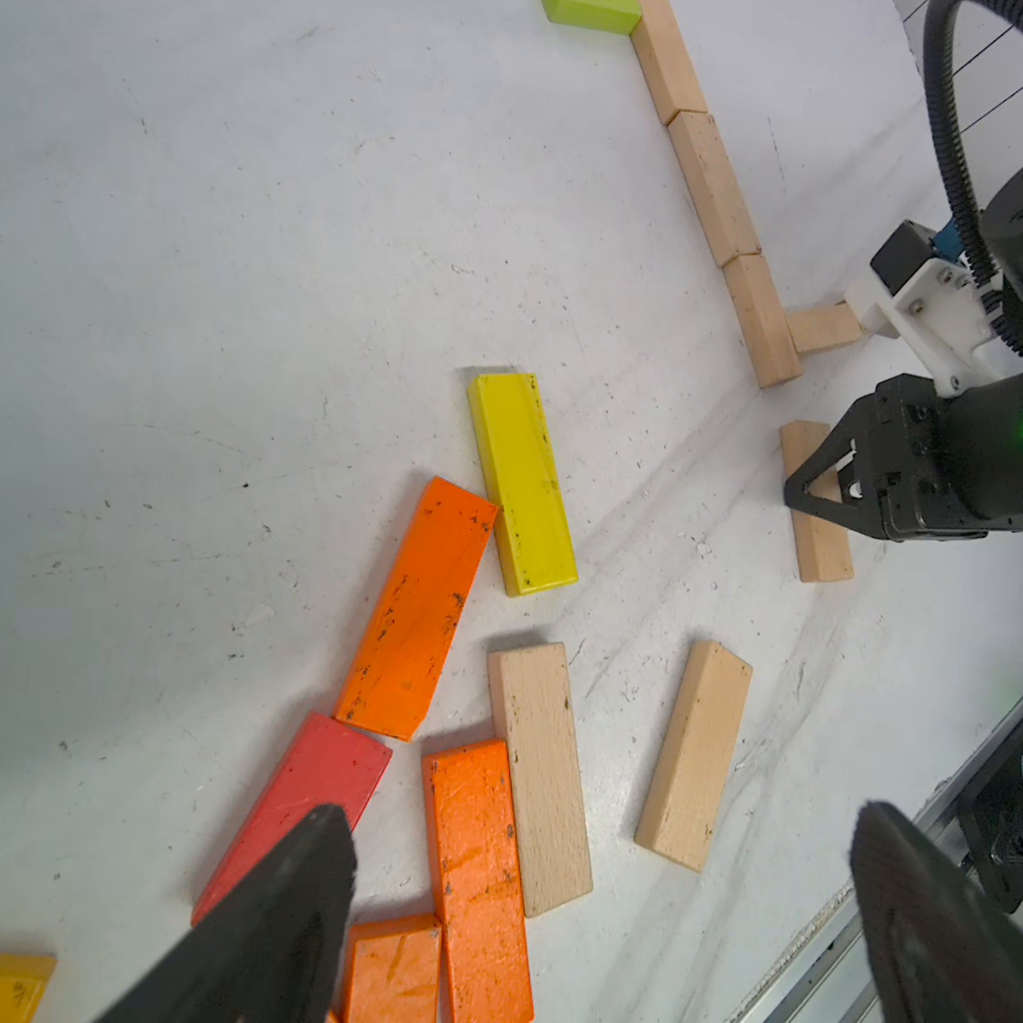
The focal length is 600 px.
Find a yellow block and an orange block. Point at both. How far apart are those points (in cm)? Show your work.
Yellow block: pixel (532, 532), depth ~ 25.1 cm
Orange block: pixel (407, 640), depth ~ 21.7 cm
Offset across the image ~ 5.4 cm
Depth offset = 25.1 - 21.7 = 3.4 cm
Straight-line distance = sqrt(offset across the image**2 + depth offset**2) = sqrt(5.4**2 + 3.4**2) = 6.4 cm
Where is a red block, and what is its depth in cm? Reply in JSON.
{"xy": [336, 763], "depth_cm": 19.7}
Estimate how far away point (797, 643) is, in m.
0.337
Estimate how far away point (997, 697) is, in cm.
43.1
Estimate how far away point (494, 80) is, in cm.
30.9
